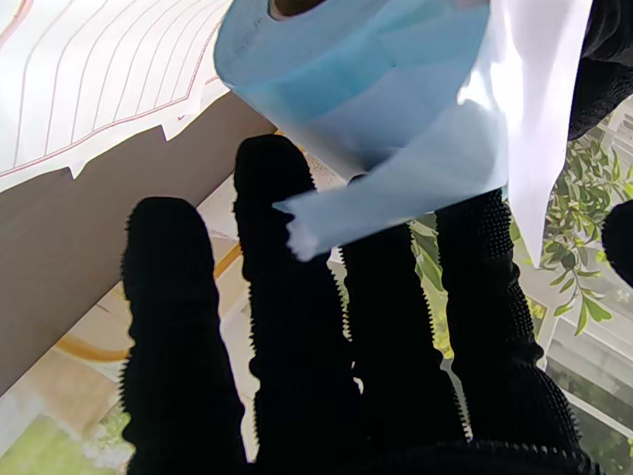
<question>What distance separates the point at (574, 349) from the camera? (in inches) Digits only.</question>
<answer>20</answer>
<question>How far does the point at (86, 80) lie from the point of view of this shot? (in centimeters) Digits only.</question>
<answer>24</answer>
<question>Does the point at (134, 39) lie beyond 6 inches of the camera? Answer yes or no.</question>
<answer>yes</answer>
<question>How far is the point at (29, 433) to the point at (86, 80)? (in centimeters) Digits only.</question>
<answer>31</answer>
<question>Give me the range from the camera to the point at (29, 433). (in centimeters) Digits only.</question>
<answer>40</answer>
